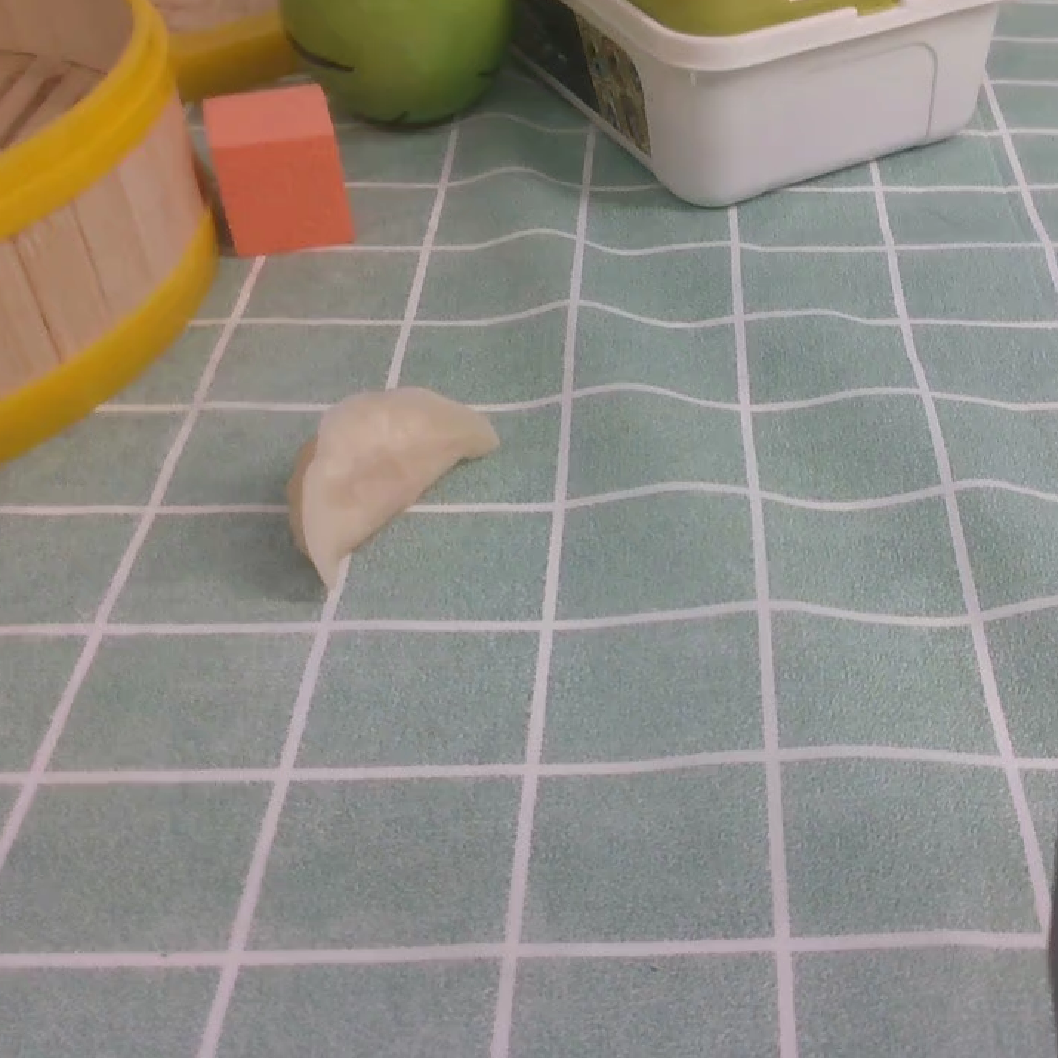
Does the orange block at (268, 127) stretch wider than 0.6 inches? (yes/no)
yes

What's the camera depth reading for the orange block at (268, 127), in inches? No need to be exact. Use a full sentence.
The estimated depth of the orange block at (268, 127) from the camera is 15 inches.

